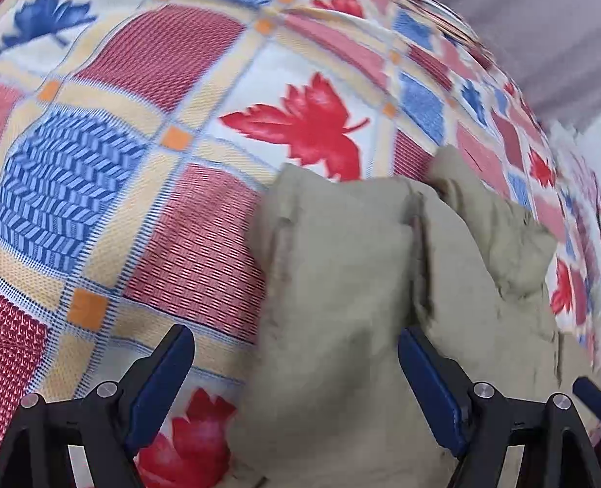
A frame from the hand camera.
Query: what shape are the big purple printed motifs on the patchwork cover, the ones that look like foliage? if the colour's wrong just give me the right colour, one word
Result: red
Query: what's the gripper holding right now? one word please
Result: nothing
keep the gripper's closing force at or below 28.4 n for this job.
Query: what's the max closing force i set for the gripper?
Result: 28.4 n
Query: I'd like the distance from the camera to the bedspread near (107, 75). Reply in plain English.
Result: Close to 15.9 centimeters.
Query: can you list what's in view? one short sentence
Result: a crumpled olive-grey piece of fabric on a patchwork quilt, with black gripper fingers at the bottom edge.
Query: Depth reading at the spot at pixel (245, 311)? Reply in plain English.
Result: 16.8 centimeters.
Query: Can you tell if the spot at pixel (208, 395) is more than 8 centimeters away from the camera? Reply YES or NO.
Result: YES
